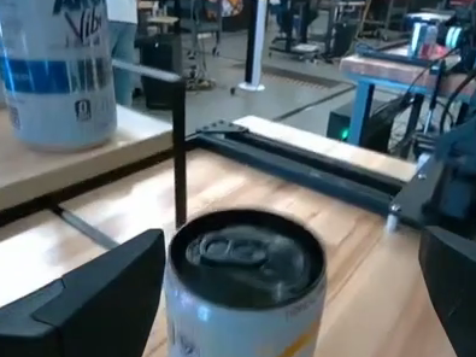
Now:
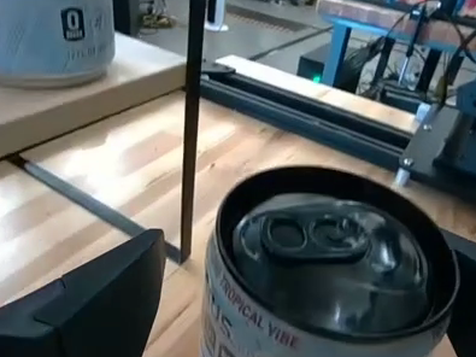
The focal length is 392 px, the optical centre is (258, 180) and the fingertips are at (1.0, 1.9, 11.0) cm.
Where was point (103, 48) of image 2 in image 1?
[106, 124]
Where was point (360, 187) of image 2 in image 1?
[275, 221]
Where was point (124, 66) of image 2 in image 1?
[124, 135]
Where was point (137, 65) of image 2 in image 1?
[135, 133]
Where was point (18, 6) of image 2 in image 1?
[46, 101]
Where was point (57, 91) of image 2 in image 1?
[72, 154]
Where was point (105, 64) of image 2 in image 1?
[108, 134]
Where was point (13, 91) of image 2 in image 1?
[45, 155]
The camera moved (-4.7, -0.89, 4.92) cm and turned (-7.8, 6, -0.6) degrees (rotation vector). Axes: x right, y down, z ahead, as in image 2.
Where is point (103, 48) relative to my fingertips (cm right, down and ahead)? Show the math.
Match in image 1: (106, 124)
Lens distortion: small
Without the rotation = (106, 124) rotated by (7.8, -6, 0.6) degrees = (52, 62)
Disparity in x = 52 - 103 = -51 px
Pixels from centre = 52 - 258 = -206 px
Depth = (focal length * move right - pixels from centre * move ahead) / disparity = (392 * (-4.7) - (-206) * 4.92) / (-51) = (-1842.4 - (-1013.52)) / (-51) = -828.88 / (-51) = 16.3 cm
Right of the camera = (x - centre x) * depth / focal length = (103 - 258) * 16.3 / 392 = -6.4 cm
Down from the camera = (y - centre y) * depth / focal length = (48 - 180) * 16.3 / 392 = -5.5 cm
Offset = (right, down, depth) - fingertips = (-6.4, -5.5, 16.3) - (1.0, 1.9, 11.0) = (-7.4, -7.4, 5.3) cm
Between the fingers? no
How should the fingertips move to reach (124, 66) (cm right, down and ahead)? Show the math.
Match in image 1: (124, 135)
Lens distortion: small
Without the rotation = (124, 135) rotated by (7.8, -6, 0.6) degrees = (73, 75)
Disparity in x = 73 - 124 = -51 px
Pixels from centre = 73 - 258 = -185 px
Depth = (focal length * move right - pixels from centre * move ahead) / disparity = (392 * (-4.7) - (-185) * 4.92) / (-51) = (-1842.4 - (-910.2)) / (-51) = -932.2 / (-51) = 18.3 cm
Right of the camera = (x - centre x) * depth / focal length = (124 - 258) * 18.3 / 392 = -6.3 cm
Down from the camera = (y - centre y) * depth / focal length = (66 - 180) * 18.3 / 392 = -5.3 cm
Offset = (right, down, depth) - fingertips = (-6.3, -5.3, 18.3) - (1.0, 1.9, 11.0) = (-7.3, -7.2, 7.3) cm
Between the fingers? no
